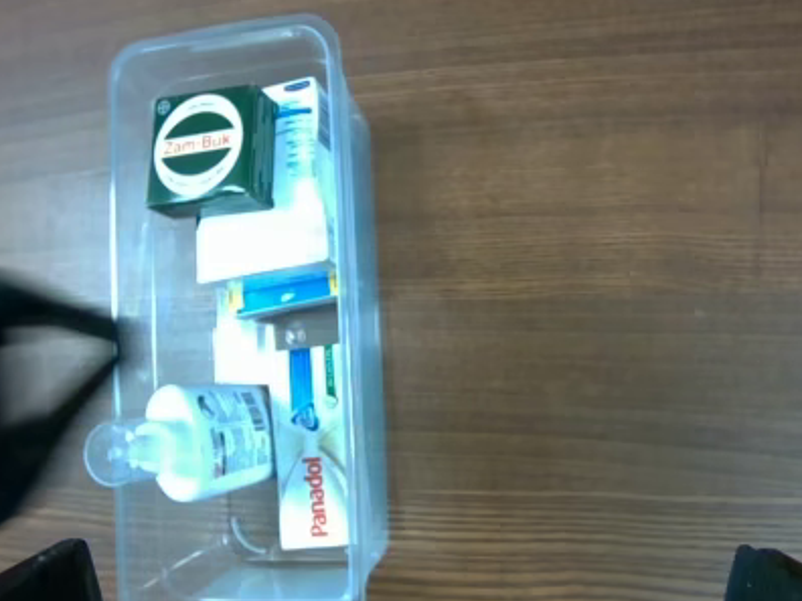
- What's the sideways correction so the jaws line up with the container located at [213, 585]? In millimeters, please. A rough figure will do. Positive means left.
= +127
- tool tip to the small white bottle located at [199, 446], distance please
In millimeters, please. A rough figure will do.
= 268
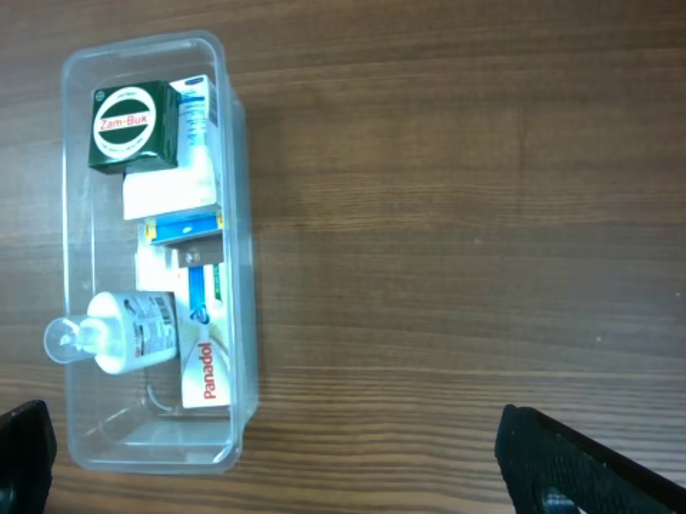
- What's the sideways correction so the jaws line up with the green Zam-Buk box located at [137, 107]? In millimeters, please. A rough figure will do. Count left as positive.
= +113
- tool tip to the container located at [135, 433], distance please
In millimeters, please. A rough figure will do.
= 338
